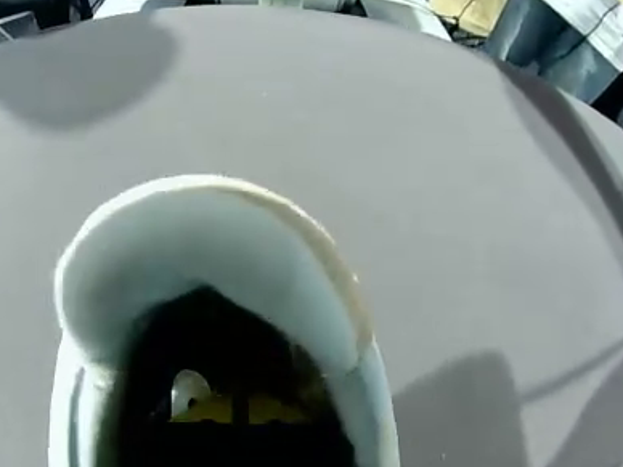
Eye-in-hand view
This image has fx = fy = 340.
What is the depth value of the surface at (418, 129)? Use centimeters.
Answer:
Roughly 21.0 cm.
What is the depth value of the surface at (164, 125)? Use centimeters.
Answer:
Roughly 17.8 cm.
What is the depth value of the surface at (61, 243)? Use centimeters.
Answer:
Roughly 14.0 cm.
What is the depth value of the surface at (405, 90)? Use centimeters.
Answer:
Roughly 22.5 cm.
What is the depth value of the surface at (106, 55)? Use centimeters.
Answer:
Roughly 19.8 cm.
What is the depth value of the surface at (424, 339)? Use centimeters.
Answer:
Roughly 15.6 cm.
